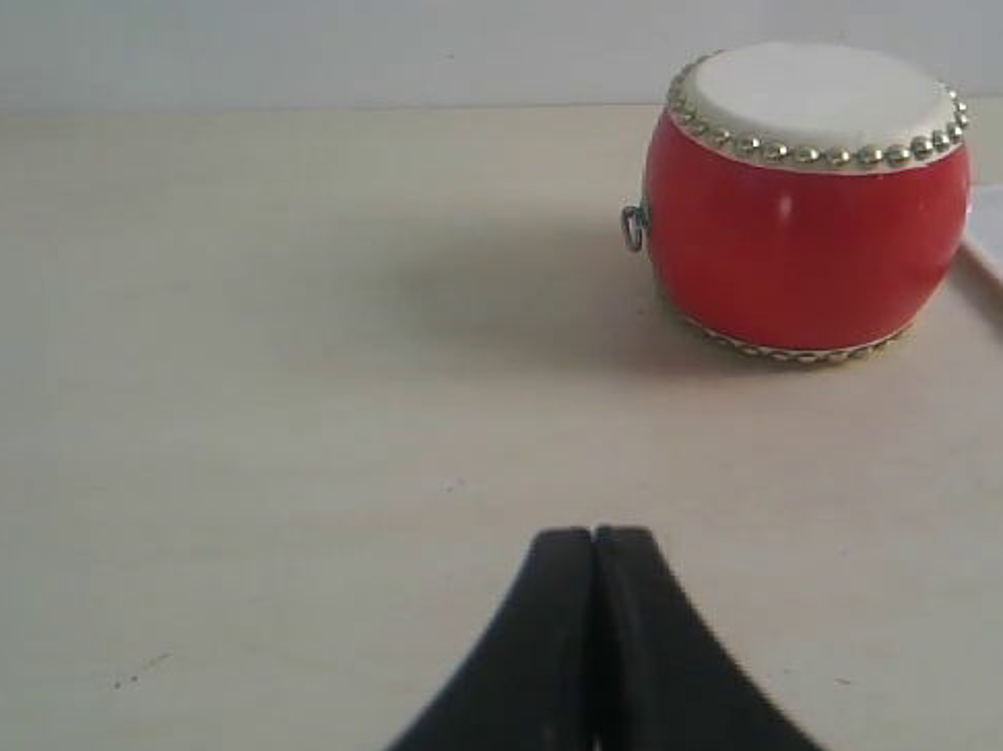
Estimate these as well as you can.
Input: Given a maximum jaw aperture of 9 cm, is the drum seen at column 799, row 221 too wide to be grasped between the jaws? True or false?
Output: true
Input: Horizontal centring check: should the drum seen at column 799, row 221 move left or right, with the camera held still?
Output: left
